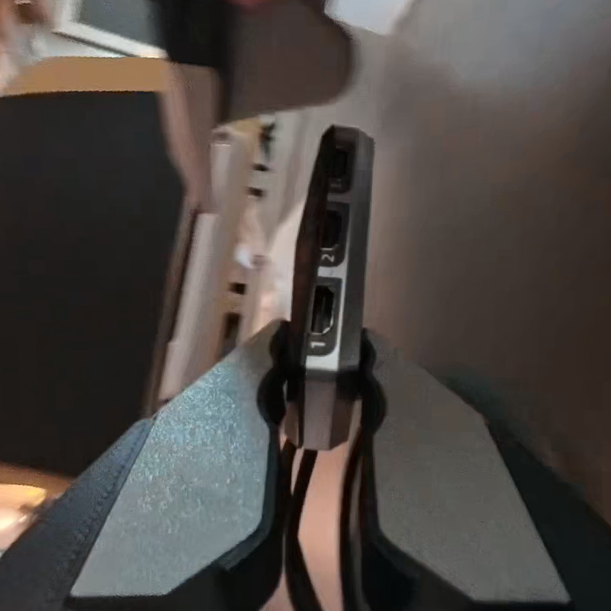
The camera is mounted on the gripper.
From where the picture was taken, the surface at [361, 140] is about 5.4 inches away.
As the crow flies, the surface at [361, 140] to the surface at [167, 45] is 2.2 inches.
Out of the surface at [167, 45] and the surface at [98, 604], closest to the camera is the surface at [98, 604].
